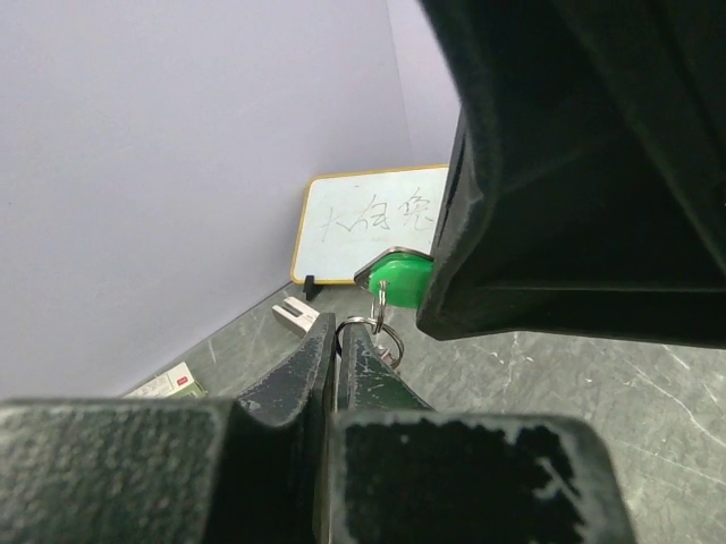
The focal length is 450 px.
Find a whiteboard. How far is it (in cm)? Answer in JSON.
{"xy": [356, 214], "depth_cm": 74.7}
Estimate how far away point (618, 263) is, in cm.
8.2
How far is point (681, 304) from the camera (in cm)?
8.9
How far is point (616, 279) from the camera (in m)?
0.082
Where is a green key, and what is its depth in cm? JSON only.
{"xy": [404, 269], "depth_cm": 11.7}
